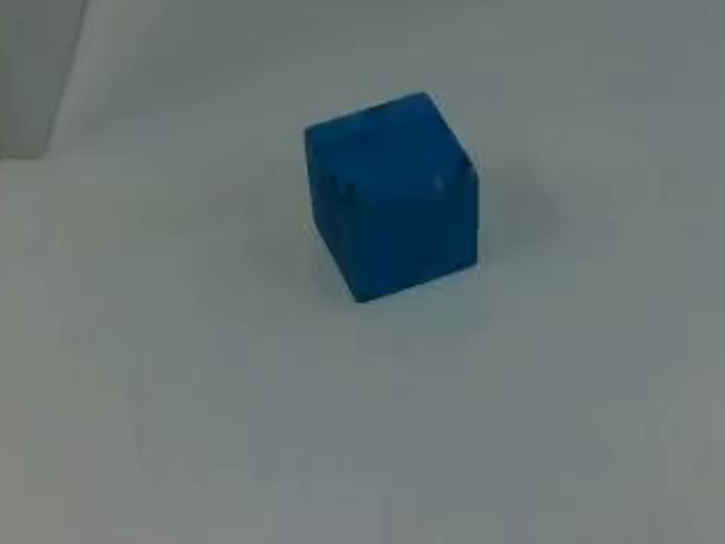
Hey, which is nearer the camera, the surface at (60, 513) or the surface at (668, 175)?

The nearer one is the surface at (60, 513).

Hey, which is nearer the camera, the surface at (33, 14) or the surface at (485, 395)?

The nearer one is the surface at (485, 395).

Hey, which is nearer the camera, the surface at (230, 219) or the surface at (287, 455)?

The nearer one is the surface at (287, 455).

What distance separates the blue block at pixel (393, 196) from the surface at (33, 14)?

Straight line: 7.3 in.

